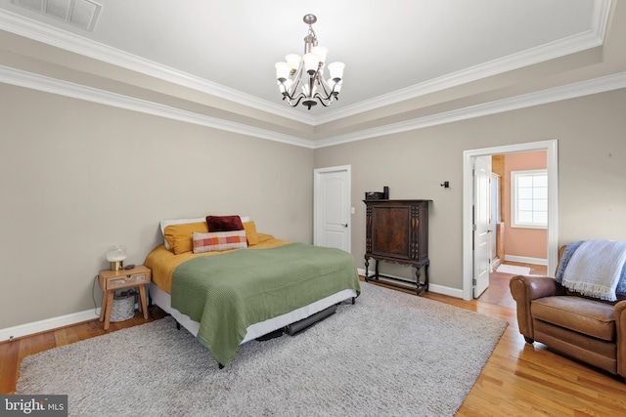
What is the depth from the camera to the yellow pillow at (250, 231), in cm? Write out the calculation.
Edge pixels: (248, 221), (254, 245)
Real size across the view ≈ 37.4 cm
Size in the image = √((254 − 248)² + (245 − 221)²) = 25 px
Focal length ≈ 280 px
Distance from the camera = focal length × real size ÷ size in the image = 280 × 37.4 ÷ 25 = 418.9 cm
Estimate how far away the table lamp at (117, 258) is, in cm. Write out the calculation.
Edge pixels: (116, 245), (116, 271)
Real size across the view ≈ 29.7 cm
Size in the image = 271 − 245 = 26 px
Distance from the camera = focal length × real size ÷ size in the image = 280 × 29.7 ÷ 26 = 319.8 cm
